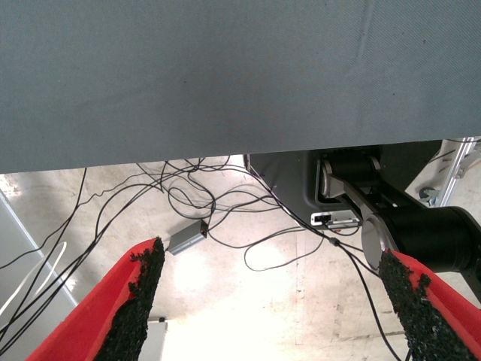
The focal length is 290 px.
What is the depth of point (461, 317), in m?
0.066
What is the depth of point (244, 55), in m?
0.205
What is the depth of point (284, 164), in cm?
90.9
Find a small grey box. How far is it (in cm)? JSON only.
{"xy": [186, 238], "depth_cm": 144.5}
